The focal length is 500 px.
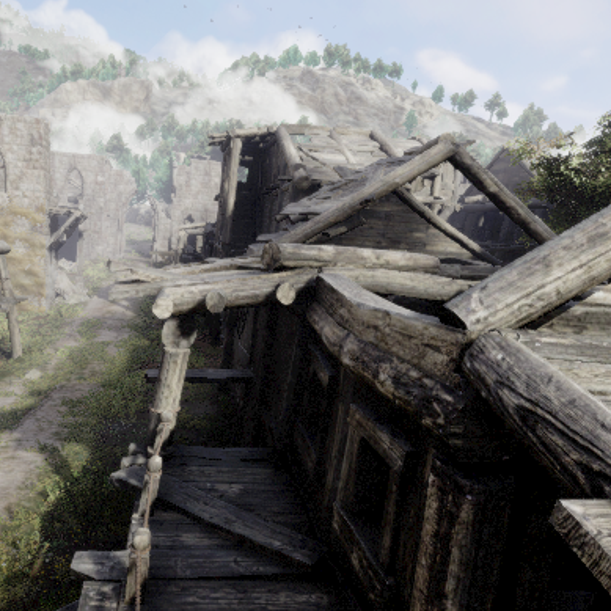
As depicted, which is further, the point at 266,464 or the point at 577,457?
the point at 266,464

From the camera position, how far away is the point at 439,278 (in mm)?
8606

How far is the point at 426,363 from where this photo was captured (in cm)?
415

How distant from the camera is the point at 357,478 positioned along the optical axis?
5141 millimetres

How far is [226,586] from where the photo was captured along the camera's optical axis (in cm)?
511

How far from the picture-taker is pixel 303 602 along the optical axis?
506cm

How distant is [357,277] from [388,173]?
5.91m

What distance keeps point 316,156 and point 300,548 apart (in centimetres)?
1883

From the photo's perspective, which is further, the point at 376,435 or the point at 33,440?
the point at 33,440

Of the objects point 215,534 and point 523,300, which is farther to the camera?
point 215,534

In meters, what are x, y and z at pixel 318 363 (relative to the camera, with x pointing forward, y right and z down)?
(7.09, 0.14, 0.82)

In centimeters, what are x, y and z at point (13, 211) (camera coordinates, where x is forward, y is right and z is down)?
(2760, -1713, -556)

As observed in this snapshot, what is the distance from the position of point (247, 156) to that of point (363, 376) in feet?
87.1

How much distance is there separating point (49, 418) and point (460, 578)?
13.5m

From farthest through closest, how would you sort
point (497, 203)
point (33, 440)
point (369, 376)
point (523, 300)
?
1. point (497, 203)
2. point (33, 440)
3. point (369, 376)
4. point (523, 300)

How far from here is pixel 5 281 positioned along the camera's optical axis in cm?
1950

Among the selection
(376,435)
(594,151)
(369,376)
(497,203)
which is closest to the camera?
(376,435)

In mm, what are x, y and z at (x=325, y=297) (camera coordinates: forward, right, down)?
(7193, 246, -95)

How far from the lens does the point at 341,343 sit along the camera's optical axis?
5983mm

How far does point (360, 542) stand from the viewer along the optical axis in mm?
4701

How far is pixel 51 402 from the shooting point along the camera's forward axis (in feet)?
49.5

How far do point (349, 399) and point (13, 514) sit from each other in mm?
7430

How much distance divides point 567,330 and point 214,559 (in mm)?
4236
